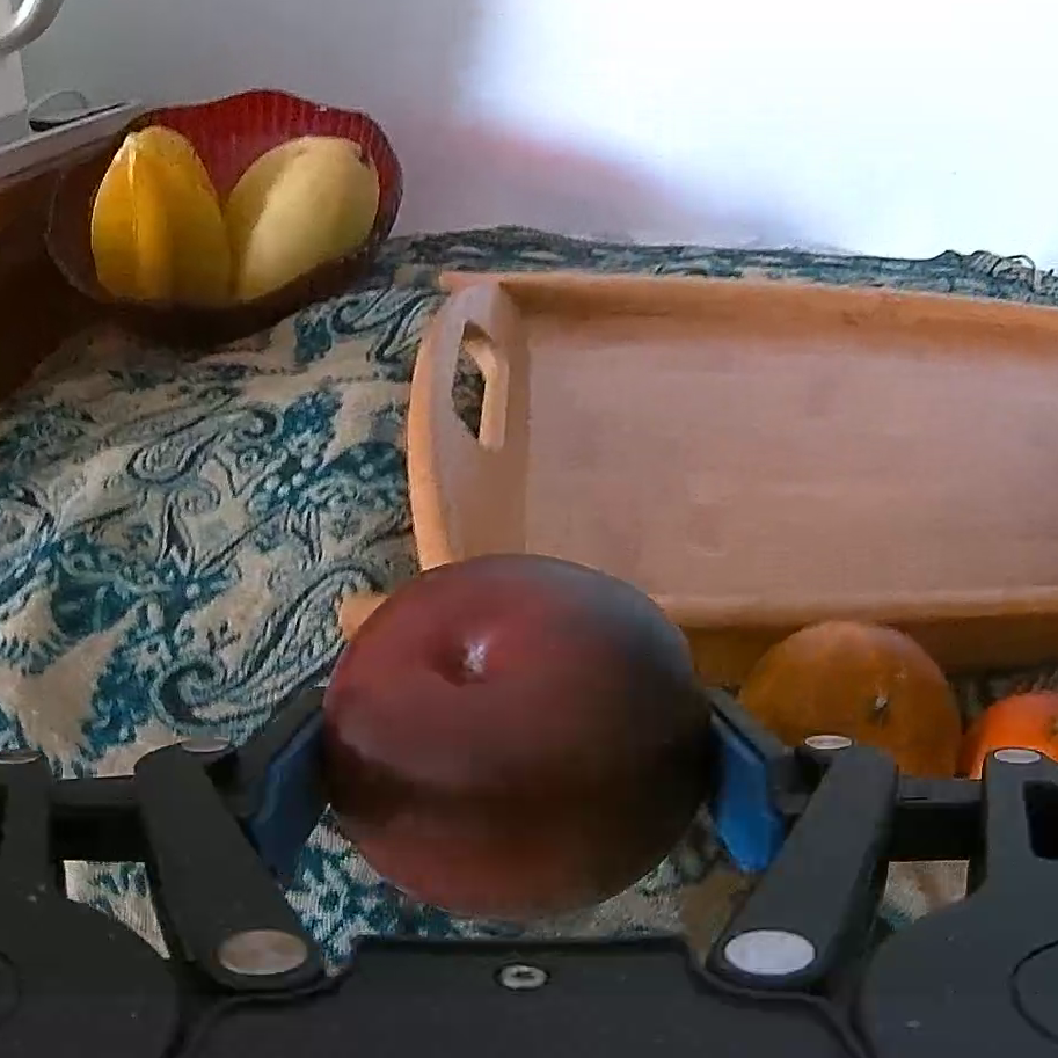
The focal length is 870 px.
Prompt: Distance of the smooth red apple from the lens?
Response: 4.4in.

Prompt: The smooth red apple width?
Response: 2.2in.

